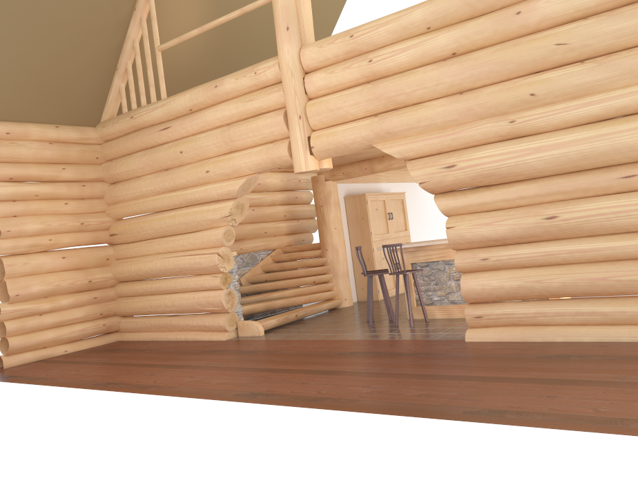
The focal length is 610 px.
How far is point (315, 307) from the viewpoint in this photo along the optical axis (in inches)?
483

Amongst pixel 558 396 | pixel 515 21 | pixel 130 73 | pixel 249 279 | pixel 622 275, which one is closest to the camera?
pixel 558 396

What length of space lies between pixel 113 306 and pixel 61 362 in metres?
2.08

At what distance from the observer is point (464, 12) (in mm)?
7753

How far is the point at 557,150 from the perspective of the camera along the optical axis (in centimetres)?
706

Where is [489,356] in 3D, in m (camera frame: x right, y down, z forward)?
(1.92, 1.32, 6.91)

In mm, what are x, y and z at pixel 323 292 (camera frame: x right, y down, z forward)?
(96, 1141, 13138)

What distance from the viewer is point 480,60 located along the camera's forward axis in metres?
7.58

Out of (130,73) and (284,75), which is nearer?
(284,75)

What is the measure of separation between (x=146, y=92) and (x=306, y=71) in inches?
197

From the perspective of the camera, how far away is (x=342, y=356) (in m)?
7.92

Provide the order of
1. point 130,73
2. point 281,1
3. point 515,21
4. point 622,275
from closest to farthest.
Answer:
point 622,275
point 515,21
point 281,1
point 130,73

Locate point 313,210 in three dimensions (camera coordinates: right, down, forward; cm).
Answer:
(-13, -71, 1495)

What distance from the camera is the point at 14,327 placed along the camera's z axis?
10.8m

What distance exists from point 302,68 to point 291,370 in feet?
15.0

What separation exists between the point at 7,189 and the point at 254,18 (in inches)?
258

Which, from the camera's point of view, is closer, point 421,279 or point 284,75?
point 284,75

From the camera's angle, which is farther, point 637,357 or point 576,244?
point 576,244

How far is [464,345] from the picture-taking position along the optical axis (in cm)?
764

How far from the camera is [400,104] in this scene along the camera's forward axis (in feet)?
27.6

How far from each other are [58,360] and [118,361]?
1.72 metres

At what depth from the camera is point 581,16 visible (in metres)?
7.03

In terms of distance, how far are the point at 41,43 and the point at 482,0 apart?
24.9 feet
